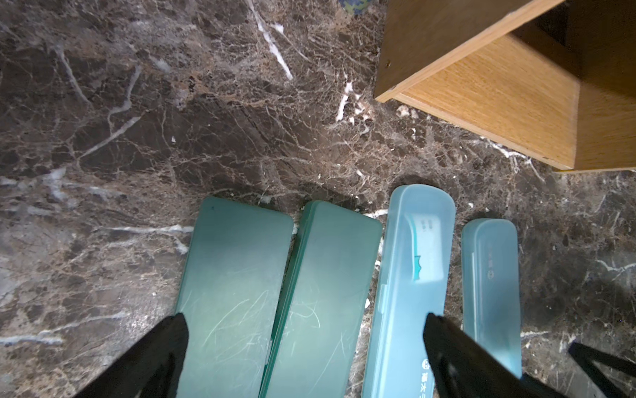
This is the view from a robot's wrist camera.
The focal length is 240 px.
In this picture, how far from the camera is pixel (355, 171)? A rough figure will do. Answer: ~23 centimetres
distance camera the green cases at (233, 291)
A rough figure will do. Answer: ~17 centimetres
Is the camera more than 8 centimetres away from pixel (71, 323)? Answer: yes
Tell me whether pixel (405, 277) is closer to the camera than pixel (114, 265). Answer: no
